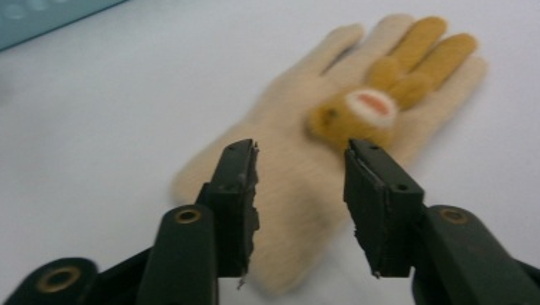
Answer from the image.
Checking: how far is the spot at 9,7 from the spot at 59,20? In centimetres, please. Approx. 2.9 cm.
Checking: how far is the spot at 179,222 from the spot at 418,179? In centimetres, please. Approx. 13.1 cm.
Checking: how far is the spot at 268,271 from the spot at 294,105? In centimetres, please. Approx. 8.2 cm.
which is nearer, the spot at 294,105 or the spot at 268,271 The spot at 268,271.
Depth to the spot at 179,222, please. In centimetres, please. Approx. 6.8 cm.
